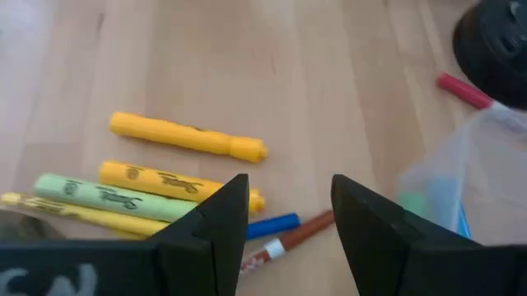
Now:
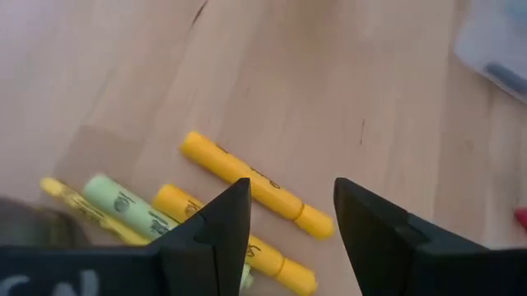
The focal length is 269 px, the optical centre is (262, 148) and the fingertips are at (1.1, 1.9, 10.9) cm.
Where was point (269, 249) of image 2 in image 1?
[213, 183]
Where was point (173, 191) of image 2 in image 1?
[113, 164]
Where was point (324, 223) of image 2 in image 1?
[253, 146]
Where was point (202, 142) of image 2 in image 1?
[126, 118]
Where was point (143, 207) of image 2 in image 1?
[90, 184]
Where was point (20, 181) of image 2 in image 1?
out of view
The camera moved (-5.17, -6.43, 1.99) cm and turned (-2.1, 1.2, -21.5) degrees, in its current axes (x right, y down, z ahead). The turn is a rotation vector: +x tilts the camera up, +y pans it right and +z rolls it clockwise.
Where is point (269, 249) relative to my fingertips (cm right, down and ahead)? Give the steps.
Match in image 1: (213, 183)
Lens distortion: small
With the camera's turn undone = (213, 183) rotated by (2.1, -1.2, 21.5) degrees = (200, 152)
Parallax in y = 152 − 249 = -97 px
Pixels from centre = 152 − 148 = 4 px
Depth = (focal length × move down − pixels from centre × move ahead) ÷ parallax = (269 × (-6.43) − 4 × 1.99) ÷ (-97) = (-1729.67 − 7.96) ÷ (-97) = -1737.63 ÷ (-97) = 17.9 cm
Right of the camera = (x − centre x) × depth ÷ focal length = (269 − 262) × 17.9 ÷ 269 = 0.5 cm
Down from the camera = (y − centre y) × depth ÷ focal length = (249 − 148) × 17.9 ÷ 269 = 6.7 cm
Offset = (right, down, depth) − fingertips = (0.5, 6.7, 17.9) − (1.1, 1.9, 10.9) = (-0.6, 4.8, 7.0) cm
Between the fingers? no
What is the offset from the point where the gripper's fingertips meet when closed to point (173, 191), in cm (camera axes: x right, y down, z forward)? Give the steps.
Match in image 1: (113, 164)
Lens distortion: small
With the camera's turn undone = (113, 164) rotated by (2.1, -1.2, 21.5) degrees = (112, 97)
Parallax in y = 97 − 191 = -94 px
Pixels from centre = 97 − 148 = -51 px
Depth = (focal length × move down − pixels from centre × move ahead) ÷ parallax = (269 × (-6.43) − (-51) × 1.99) ÷ (-94) = (-1729.67 − (-101.49)) ÷ (-94) = -1628.18 ÷ (-94) = 17.3 cm
Right of the camera = (x − centre x) × depth ÷ focal length = (173 − 262) × 17.3 ÷ 269 = -5.7 cm
Down from the camera = (y − centre y) × depth ÷ focal length = (191 − 148) × 17.3 ÷ 269 = 2.8 cm
Offset = (right, down, depth) − fingertips = (-5.7, 2.8, 17.3) − (1.1, 1.9, 10.9) = (-6.8, 0.9, 6.4) cm
Between the fingers? no
